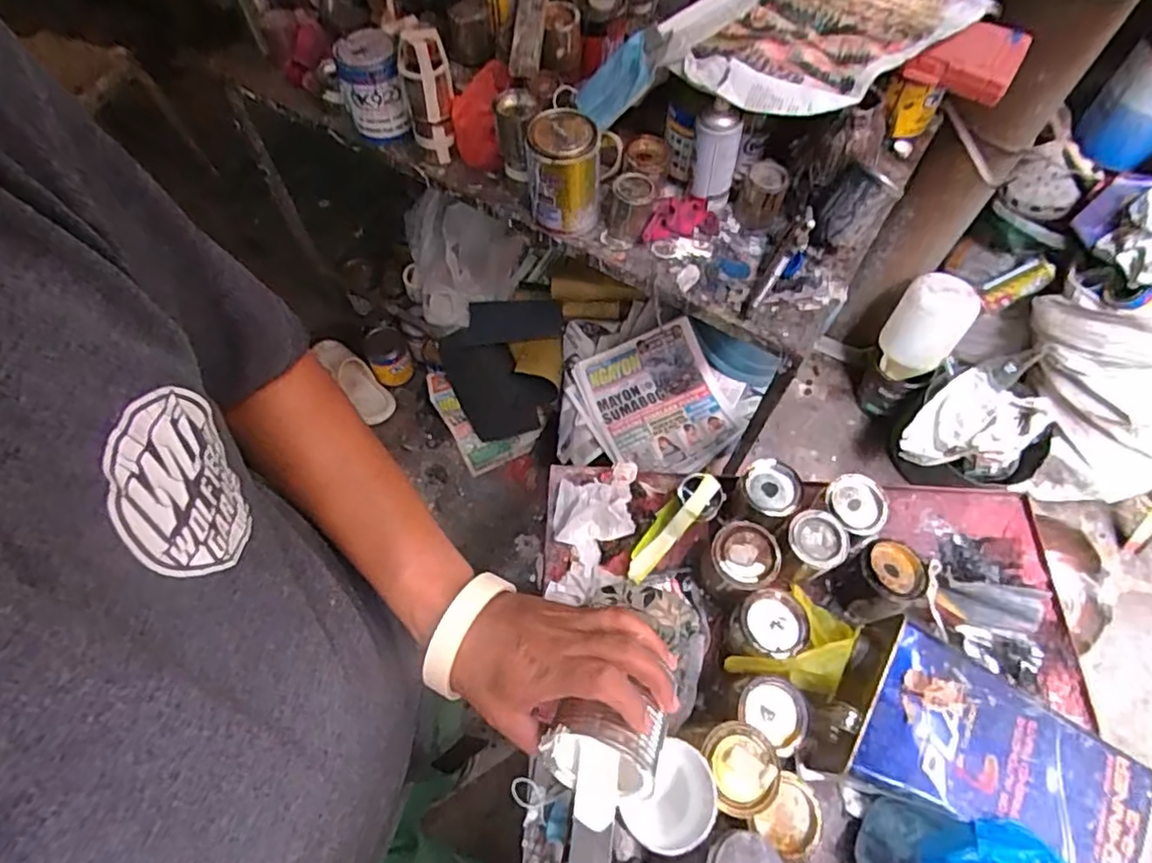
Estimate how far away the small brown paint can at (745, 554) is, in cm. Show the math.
Endpoints: (700, 560), (781, 559)
Real size ≈ 9.1 cm
Size in the image = √((781 − 700)² + (560 − 559)²) = 81 px
Focal length ≈ 620 px
Depth = focal length × real size / size in the image = 620 × 9.1 / 81 = 69.7 cm
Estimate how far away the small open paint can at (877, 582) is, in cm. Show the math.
Endpoints: (841, 612), (918, 554)
Real size ≈ 10.9 cm
Size in the image = √((918 − 841)² + (612 − 554)²) = 96 px
Depth = focal length × real size / size in the image = 620 × 10.9 / 96 = 70.4 cm
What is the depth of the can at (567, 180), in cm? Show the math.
Endpoints: (564, 107), (564, 236)
Real size ≈ 19.0 cm
Size in the image = 236 − 107 = 129 px
Depth = focal length × real size / size in the image = 620 × 19.0 / 129 = 91.3 cm
